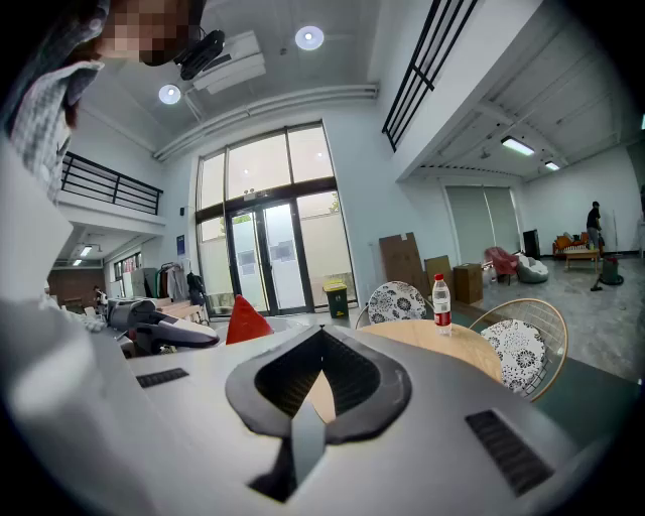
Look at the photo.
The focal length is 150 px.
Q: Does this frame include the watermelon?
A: no
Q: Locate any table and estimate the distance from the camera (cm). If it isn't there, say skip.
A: <433, 338>, 42 cm
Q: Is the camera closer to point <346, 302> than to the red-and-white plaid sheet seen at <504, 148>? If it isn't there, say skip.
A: skip
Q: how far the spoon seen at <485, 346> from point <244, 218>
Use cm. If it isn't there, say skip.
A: skip
